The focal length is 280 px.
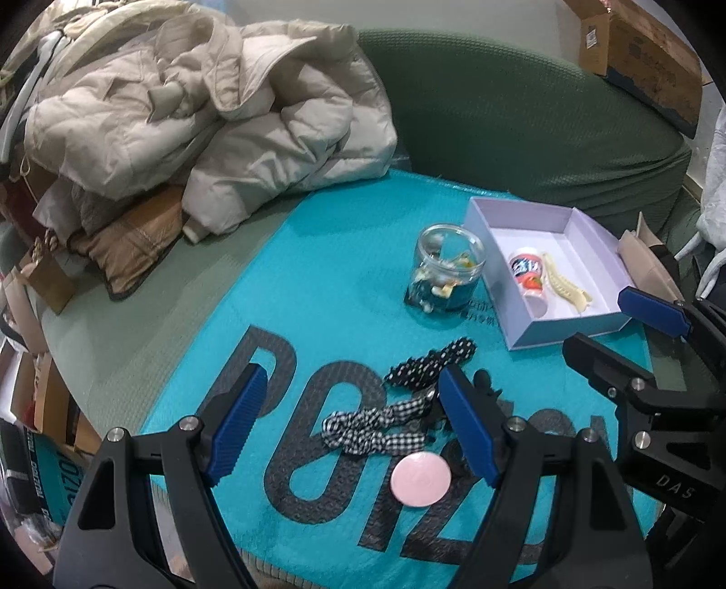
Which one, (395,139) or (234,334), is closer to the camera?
(234,334)

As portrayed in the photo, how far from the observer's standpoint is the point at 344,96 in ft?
1.368

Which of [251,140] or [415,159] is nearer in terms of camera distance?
[251,140]

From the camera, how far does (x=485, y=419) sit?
0.248ft

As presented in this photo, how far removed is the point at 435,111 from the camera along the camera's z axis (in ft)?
1.455

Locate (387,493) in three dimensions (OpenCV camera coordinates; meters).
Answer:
(0.029, 0.176, 0.195)

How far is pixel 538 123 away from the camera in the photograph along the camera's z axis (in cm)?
36.7

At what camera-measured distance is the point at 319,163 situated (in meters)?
0.466

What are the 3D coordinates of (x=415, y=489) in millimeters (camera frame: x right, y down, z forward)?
(49, 160, 180)

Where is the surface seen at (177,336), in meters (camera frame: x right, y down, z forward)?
(-0.231, 0.060, 0.309)

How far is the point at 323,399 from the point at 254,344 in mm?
103

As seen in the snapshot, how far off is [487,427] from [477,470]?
15 millimetres

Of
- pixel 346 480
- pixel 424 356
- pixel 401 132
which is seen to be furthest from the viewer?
pixel 401 132

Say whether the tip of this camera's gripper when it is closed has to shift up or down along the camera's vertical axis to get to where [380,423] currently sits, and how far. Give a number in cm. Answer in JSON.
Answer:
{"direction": "down", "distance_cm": 8.0}

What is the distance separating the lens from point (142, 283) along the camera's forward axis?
38.1 cm

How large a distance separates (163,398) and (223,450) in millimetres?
267

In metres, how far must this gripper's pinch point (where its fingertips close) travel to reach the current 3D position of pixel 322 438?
0.146

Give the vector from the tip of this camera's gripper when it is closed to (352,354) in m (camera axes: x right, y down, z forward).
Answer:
(-0.001, 0.032, 0.157)

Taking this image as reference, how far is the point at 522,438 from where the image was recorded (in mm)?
62

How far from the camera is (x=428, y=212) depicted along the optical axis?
0.444 meters

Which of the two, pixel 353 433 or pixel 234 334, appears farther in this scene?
pixel 234 334

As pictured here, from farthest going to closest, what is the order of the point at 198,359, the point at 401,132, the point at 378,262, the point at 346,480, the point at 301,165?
1. the point at 401,132
2. the point at 301,165
3. the point at 378,262
4. the point at 198,359
5. the point at 346,480

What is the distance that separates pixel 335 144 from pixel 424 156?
189 millimetres

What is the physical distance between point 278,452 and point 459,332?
228 millimetres

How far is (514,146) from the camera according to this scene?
425mm

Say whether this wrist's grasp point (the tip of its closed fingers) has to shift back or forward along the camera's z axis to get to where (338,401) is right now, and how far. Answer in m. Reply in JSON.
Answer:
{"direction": "forward", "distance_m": 0.125}

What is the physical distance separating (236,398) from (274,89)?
590mm
